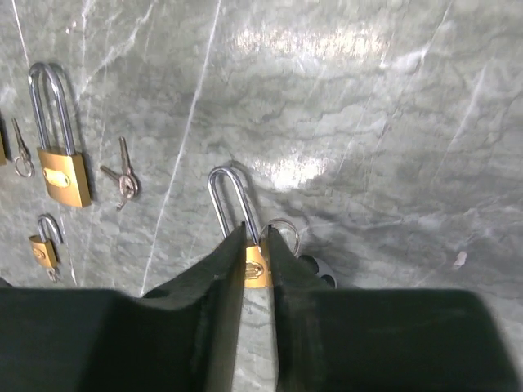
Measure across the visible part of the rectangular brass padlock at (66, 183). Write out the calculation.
Physical span ≈ 5.1 cm
Endpoints: (58, 147), (71, 206)
Span in pixels = √((71 - 58)² + (206 - 147)²) = 60 px
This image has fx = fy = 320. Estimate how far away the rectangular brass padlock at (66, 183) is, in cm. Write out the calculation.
Depth = focal length × physical span / span in pixels = 320 × 5.1 / 60 = 27.2 cm
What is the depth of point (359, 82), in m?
0.133
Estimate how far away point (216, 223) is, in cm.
20.6
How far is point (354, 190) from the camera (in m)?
0.150
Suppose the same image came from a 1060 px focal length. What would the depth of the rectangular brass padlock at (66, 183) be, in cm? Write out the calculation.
Depth = focal length × physical span / span in pixels = 1060 × 5.1 / 60 = 90.1 cm
